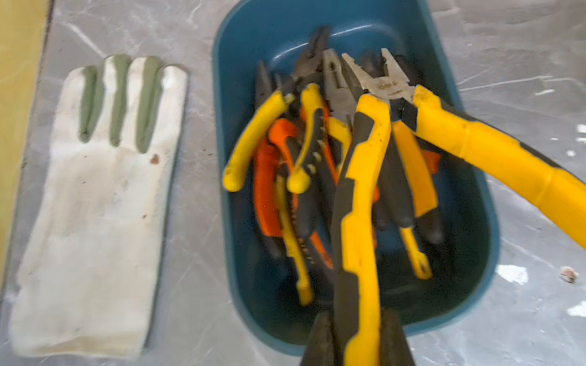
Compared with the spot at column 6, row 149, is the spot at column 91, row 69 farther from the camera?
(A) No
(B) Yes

A

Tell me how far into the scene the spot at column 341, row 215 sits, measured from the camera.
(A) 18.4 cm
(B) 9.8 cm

B

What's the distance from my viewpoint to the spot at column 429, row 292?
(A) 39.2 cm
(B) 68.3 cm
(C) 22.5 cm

C

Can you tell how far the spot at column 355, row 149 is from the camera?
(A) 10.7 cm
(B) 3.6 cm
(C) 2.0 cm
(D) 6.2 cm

A

